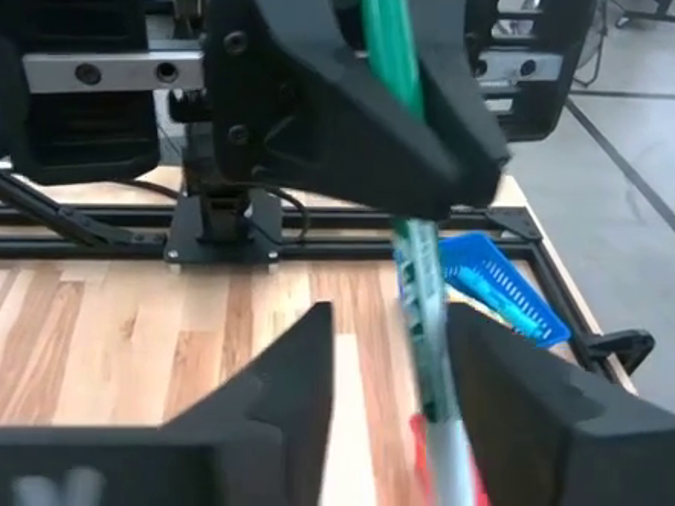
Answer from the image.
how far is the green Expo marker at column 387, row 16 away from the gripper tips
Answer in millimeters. 70 millimeters.
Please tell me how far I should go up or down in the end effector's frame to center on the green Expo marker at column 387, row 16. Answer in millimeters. 63 millimeters up.
